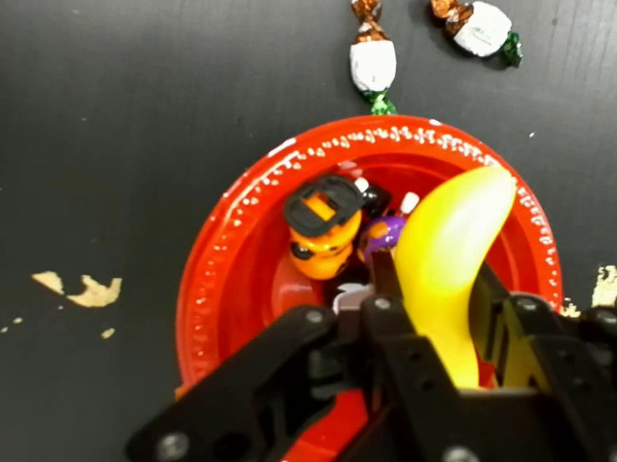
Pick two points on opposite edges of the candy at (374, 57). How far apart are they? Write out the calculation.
True span ≈ 2.1 cm
Endpoints: (349, 57), (395, 57)
Span in pixels = 395 - 349 = 46 px
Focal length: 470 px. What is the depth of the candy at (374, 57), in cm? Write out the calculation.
Distance = focal length × true span / span in pixels = 470 × 2.1 / 46 = 21.5 cm
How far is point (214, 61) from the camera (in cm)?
21.8
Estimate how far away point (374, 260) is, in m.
0.157
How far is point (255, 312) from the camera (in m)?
0.216
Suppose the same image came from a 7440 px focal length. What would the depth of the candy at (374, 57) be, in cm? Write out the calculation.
Distance = focal length × true span / span in pixels = 7440 × 2.1 / 46 = 339.7 cm
